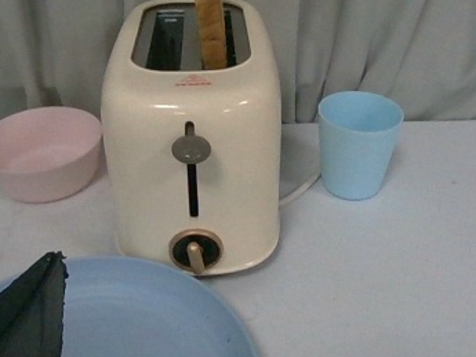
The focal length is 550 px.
Q: Where does the light blue cup at (346, 167) sit, left or right, with respect to the gripper?
A: right
Q: Distance of the light blue cup at (346, 167) from the lens? No need to be exact.
A: 20 in
